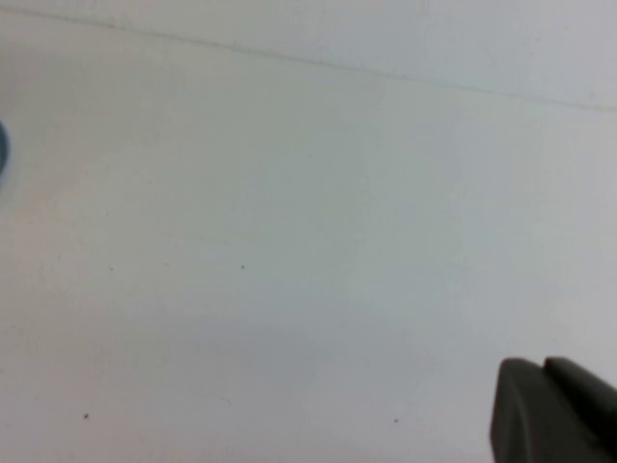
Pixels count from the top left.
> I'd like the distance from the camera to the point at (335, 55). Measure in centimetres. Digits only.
55.5
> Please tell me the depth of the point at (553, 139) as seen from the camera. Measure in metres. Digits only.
0.525
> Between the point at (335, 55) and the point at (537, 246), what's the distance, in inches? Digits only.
10.7
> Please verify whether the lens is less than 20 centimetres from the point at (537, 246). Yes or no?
No
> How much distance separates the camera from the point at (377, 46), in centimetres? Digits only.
55.0
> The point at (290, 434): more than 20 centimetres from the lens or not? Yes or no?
Yes
